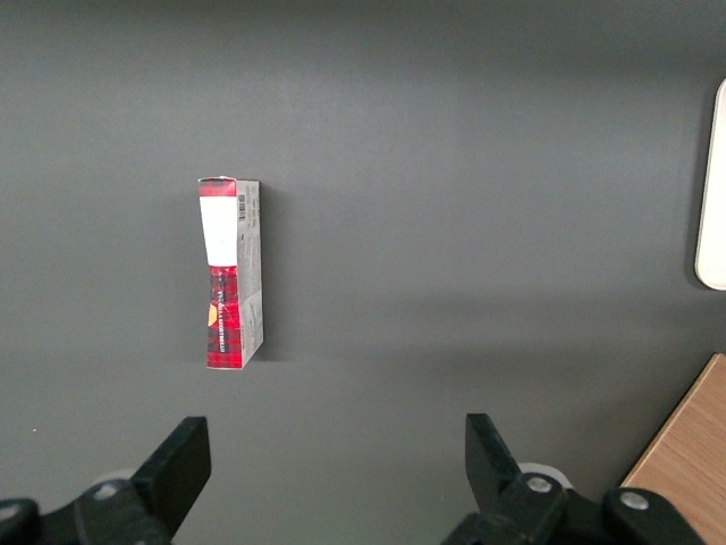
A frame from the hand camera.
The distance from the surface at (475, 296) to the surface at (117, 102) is forty-eight centimetres.
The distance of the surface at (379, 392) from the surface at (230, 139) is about thirty-six centimetres.
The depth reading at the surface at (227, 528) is sixty-two centimetres.
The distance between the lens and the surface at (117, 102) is fifty centimetres.
